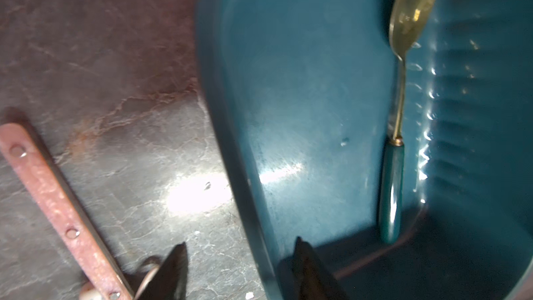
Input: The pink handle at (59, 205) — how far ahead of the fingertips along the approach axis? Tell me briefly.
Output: Approx. 0.020 meters.
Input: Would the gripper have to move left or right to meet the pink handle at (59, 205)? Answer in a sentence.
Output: Pretty sure it's left.
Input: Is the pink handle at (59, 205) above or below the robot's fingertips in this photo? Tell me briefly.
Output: In the photo, the pink handle at (59, 205) is above the robot's fingertips.
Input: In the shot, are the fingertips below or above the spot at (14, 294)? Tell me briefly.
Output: In the shot, the fingertips are above the spot at (14, 294).
